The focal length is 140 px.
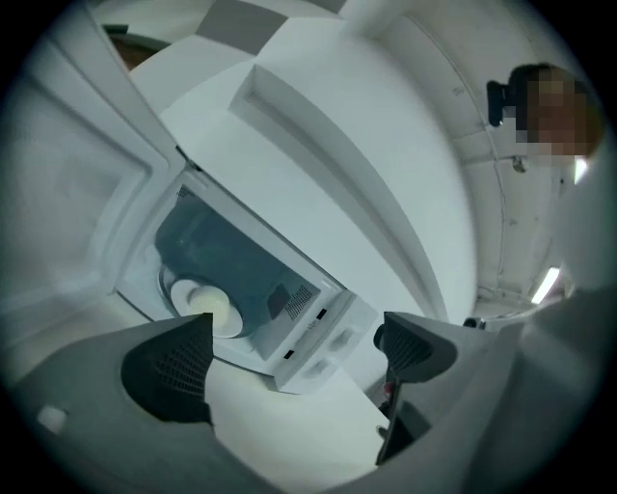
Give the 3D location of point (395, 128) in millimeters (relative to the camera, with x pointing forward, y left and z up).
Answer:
(581, -477, 619)

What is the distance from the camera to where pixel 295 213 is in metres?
0.587

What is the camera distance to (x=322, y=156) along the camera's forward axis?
2.000 feet

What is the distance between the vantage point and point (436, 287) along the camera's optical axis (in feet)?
3.014

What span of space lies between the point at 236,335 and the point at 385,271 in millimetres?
845

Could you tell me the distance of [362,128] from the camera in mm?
493

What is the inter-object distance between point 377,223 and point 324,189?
367mm

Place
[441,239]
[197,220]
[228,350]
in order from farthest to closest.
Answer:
[441,239], [197,220], [228,350]

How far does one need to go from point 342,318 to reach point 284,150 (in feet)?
2.079

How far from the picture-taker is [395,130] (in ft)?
1.901

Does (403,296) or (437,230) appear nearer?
(437,230)

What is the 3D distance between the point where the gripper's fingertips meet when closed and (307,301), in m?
0.163

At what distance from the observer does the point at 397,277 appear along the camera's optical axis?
877 mm

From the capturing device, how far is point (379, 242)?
30.59 inches

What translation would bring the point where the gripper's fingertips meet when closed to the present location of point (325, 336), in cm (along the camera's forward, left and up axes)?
(12.5, -2.6, -11.2)

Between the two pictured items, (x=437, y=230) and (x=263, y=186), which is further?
(x=437, y=230)

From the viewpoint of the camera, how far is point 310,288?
0.916 feet

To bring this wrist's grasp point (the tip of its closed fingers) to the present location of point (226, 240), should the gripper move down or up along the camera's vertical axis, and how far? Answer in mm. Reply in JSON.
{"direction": "up", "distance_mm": 65}

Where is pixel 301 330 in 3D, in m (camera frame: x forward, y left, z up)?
(0.247, 0.010, -0.161)

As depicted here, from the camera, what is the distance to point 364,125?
49.8 centimetres

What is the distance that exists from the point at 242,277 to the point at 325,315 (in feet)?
0.998

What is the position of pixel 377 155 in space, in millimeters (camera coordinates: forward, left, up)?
(527, -303, 378)

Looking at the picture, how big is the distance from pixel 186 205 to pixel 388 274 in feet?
3.312

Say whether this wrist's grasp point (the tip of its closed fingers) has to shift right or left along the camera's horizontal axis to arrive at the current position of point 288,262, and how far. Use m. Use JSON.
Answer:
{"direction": "left", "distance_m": 0.036}

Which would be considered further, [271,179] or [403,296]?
[403,296]

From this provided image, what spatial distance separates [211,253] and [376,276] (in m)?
0.821

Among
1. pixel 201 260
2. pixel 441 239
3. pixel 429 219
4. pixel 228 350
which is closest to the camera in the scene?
pixel 228 350
